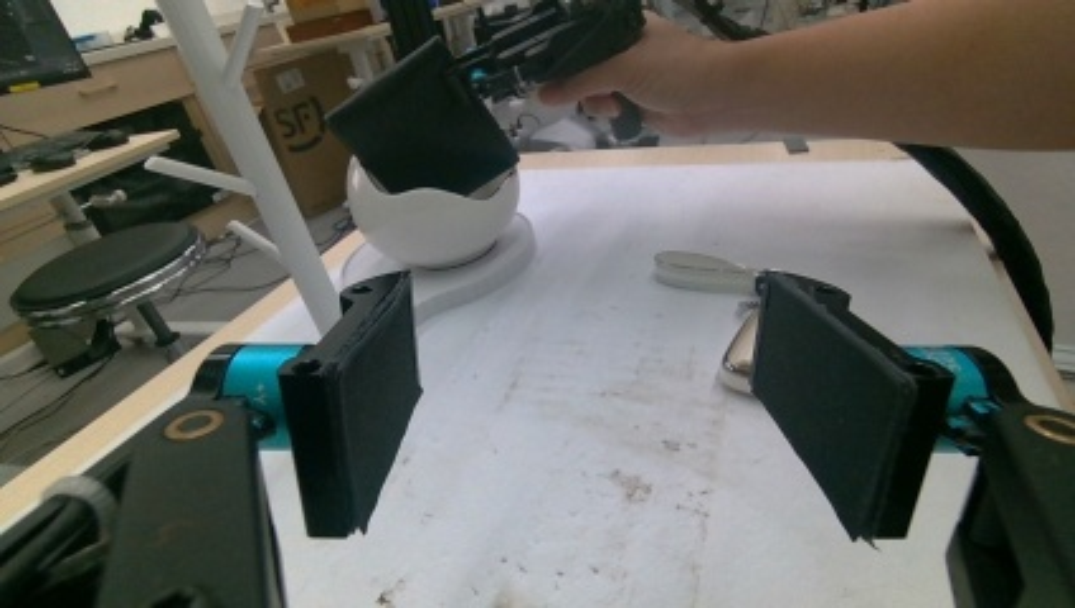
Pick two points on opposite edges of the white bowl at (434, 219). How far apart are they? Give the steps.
Actual span ≈ 11.8 cm
Edge pixels: (351, 210), (510, 220)
Apparent span = √((510 − 351)² + (220 − 210)²) = 159 px
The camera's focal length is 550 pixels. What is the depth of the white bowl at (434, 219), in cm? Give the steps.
Depth = focal length × actual span ÷ apparent span = 550 × 11.8 ÷ 159 = 40.8 cm
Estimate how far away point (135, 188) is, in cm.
219.4
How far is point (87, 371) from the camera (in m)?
1.640
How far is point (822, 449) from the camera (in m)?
0.086
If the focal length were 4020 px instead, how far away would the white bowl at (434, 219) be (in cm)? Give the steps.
Depth = focal length × actual span ÷ apparent span = 4020 × 11.8 ÷ 159 = 298.3 cm
